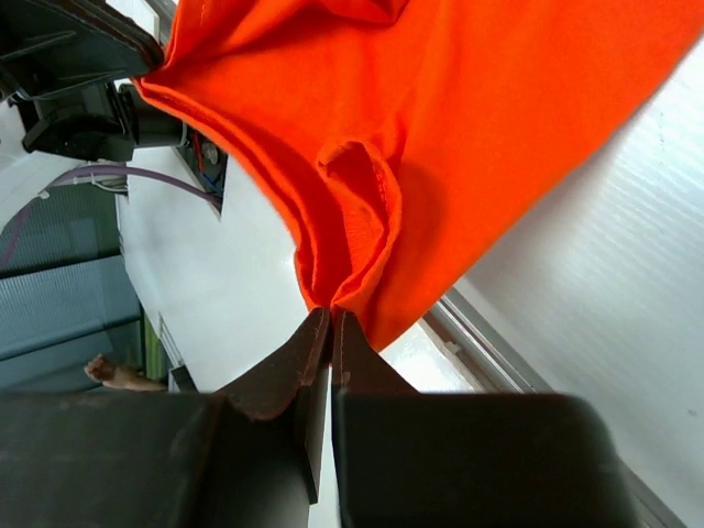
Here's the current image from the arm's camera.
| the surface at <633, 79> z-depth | 0.15 meters. |
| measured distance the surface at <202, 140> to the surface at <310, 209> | 0.32 meters. |
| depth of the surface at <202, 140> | 0.45 meters. |
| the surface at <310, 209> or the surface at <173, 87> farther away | The surface at <173, 87>. |
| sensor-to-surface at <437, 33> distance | 0.19 meters. |
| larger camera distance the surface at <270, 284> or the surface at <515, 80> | The surface at <270, 284>. |
